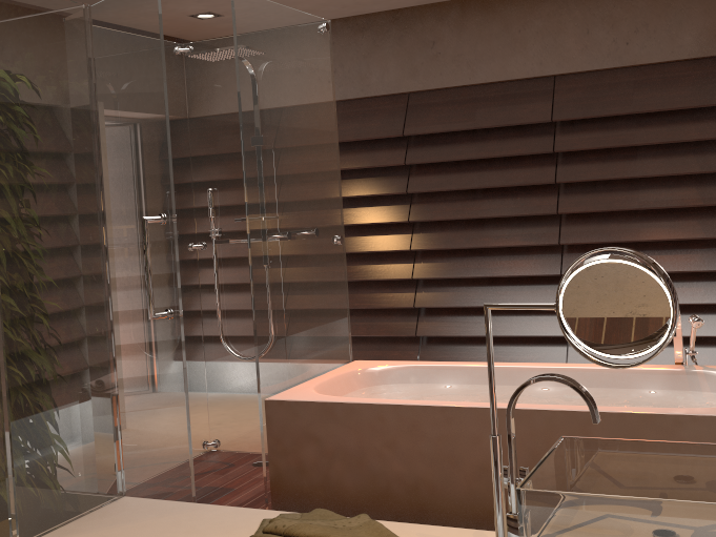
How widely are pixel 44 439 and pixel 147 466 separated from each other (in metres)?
1.88

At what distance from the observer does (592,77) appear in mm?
5688

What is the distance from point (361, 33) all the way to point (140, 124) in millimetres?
2894

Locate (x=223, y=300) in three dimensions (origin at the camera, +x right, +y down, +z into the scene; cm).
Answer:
(-72, 17, 498)

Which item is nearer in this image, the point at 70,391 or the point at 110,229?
the point at 70,391

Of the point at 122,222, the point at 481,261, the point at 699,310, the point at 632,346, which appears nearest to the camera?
the point at 632,346

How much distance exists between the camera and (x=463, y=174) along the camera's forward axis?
5.99 meters

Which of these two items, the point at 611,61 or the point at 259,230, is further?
the point at 611,61

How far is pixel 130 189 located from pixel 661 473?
2612 mm

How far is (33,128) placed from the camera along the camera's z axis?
2.04 meters

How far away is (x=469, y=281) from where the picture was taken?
6085 mm

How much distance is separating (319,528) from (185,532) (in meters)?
0.34

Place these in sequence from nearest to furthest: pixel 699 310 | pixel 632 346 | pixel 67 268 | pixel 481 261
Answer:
pixel 632 346 < pixel 67 268 < pixel 699 310 < pixel 481 261

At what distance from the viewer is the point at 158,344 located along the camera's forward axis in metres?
3.72

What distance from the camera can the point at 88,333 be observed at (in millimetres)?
2195

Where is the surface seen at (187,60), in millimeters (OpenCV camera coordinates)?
(-913, -1116, 4942)

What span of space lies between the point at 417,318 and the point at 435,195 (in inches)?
32.6

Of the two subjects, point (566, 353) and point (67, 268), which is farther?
point (566, 353)

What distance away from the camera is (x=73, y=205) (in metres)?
2.15

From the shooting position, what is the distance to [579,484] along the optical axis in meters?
1.82

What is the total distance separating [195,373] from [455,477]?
1901 mm

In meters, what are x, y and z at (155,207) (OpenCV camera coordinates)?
(-0.80, -0.24, 3.64)

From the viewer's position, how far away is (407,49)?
6.10 meters
